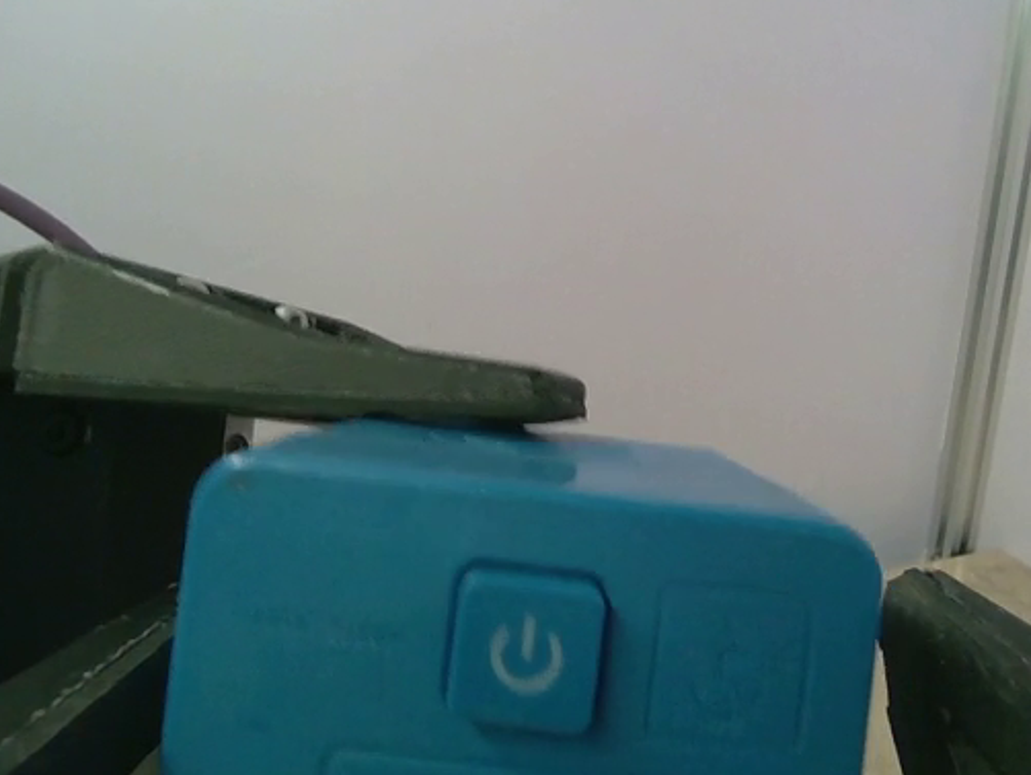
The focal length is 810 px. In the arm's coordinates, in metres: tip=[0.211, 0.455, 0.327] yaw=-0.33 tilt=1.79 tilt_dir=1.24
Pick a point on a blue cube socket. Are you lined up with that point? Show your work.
Blue cube socket: pixel (450, 632)
Going straight down, the gripper lands at: (568, 619)
Error right in the picture ≈ -0.010 m
Error up in the picture ≈ -0.029 m
Picture right, in the arm's axes = (cos(yaw), sin(yaw)) = (cos(-0.33), sin(-0.33)) = (0.946, -0.324)
Picture up, in the arm's axes = (-sin(yaw), cos(yaw)) = (0.324, 0.946)
Move = error right * picture right + error up * picture up = -0.010 * (0.946, -0.324) + (-0.029) * (0.324, 0.946) = (-0.019, -0.024) m
Goal = tip + move = (0.211, 0.455) + (-0.019, -0.024) = (0.192, 0.431) m
Distance to move = sqrt((-0.019)^2 + (-0.024)^2) = 0.031 m
Lined up (within 0.02 m)? 0.031 >= 0.02, so no
